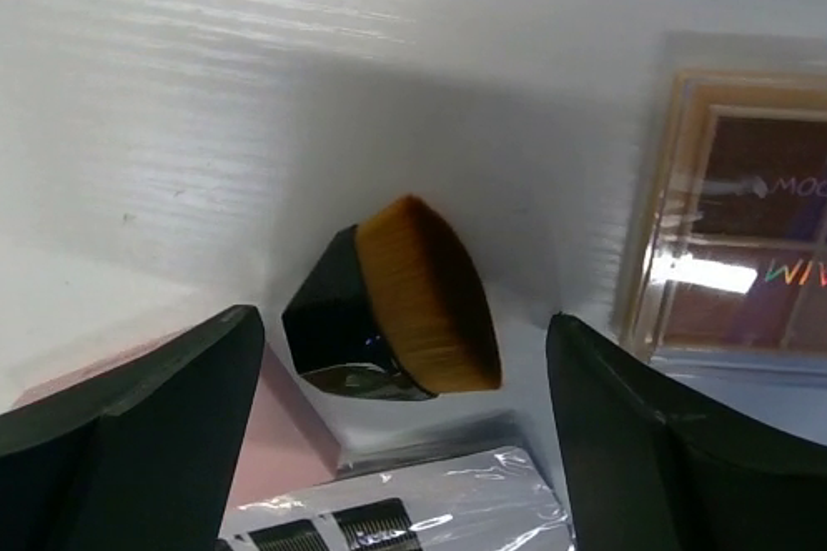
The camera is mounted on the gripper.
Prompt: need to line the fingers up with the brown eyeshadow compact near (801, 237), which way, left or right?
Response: It's right for the brown eyeshadow compact near (801, 237).

